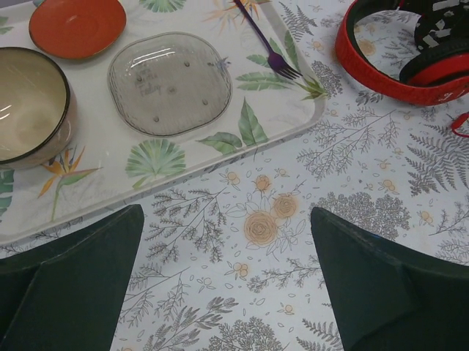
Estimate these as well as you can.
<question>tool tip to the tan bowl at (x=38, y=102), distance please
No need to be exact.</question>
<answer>~30 centimetres.</answer>
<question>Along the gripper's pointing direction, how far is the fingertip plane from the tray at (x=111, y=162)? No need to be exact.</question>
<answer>~15 centimetres.</answer>
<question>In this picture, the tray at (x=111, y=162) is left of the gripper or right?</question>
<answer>Left.</answer>
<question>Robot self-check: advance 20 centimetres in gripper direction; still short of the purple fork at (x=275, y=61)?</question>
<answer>Yes.</answer>
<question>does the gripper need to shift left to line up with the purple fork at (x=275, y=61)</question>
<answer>No.</answer>
